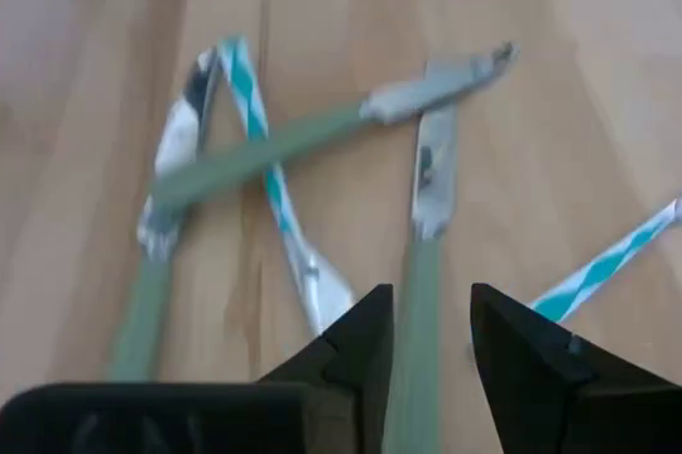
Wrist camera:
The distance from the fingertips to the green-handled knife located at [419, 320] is 5.4cm.
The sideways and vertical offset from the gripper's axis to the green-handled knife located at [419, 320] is 0.1cm right and 3.4cm down.
